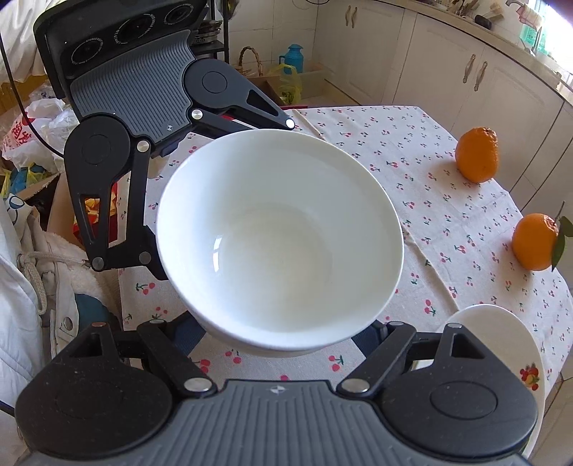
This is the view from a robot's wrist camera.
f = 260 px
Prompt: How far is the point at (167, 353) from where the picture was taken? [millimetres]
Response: From the lens, the point at (167, 353) is about 69 millimetres away.

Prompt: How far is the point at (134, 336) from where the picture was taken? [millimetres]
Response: From the lens, the point at (134, 336) is about 85 millimetres away.

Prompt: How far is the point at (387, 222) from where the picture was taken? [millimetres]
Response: From the lens, the point at (387, 222) is about 116 millimetres away.

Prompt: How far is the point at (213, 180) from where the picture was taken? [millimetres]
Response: From the lens, the point at (213, 180) is about 120 millimetres away.

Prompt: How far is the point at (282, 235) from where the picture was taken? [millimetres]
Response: From the lens, the point at (282, 235) is about 138 millimetres away.

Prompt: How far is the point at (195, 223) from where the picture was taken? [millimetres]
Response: From the lens, the point at (195, 223) is about 114 millimetres away.

